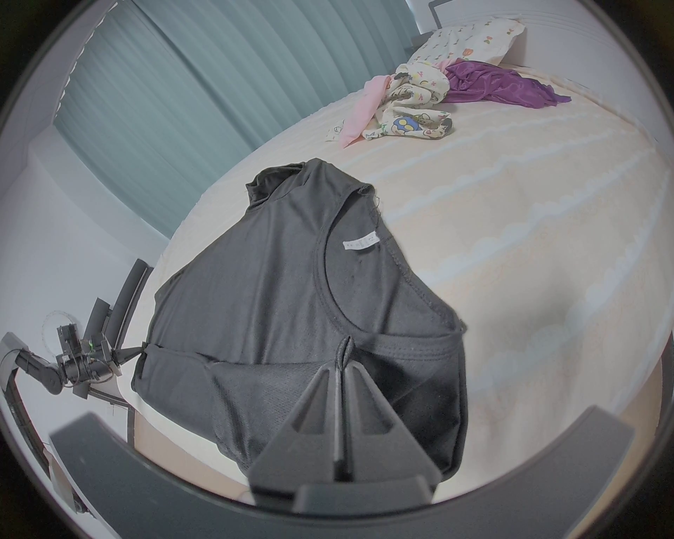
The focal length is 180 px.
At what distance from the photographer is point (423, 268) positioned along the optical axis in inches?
5.07

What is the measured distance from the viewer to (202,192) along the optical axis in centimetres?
151.1

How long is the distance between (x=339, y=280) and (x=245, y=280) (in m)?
0.130

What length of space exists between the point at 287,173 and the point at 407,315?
0.335m

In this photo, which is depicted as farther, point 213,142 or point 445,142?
point 213,142

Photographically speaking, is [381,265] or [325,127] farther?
[325,127]

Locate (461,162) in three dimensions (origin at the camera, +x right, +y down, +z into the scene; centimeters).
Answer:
(14.1, -12.1, 16.3)

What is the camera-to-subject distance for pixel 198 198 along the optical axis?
156.2 cm

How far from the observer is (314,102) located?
3.501 ft

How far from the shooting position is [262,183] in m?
0.319

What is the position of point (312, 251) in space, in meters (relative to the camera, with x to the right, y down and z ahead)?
(-0.024, -0.019, 0.185)

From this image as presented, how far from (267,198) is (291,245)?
0.183 meters

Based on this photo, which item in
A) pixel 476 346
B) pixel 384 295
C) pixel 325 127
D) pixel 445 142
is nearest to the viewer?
pixel 476 346

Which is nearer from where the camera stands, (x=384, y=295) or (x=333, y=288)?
(x=384, y=295)

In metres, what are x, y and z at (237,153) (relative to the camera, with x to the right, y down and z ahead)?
(-0.858, -1.006, 1.284)

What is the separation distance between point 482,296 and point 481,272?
17 mm

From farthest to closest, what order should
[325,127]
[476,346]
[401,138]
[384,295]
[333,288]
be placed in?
[325,127], [401,138], [333,288], [384,295], [476,346]

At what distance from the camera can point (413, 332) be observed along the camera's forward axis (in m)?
0.105

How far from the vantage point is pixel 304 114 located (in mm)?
1127

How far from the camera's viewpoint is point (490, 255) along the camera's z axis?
106 millimetres

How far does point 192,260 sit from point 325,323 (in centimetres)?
41.8

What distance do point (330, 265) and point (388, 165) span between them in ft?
0.531

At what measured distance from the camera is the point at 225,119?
104.5 centimetres
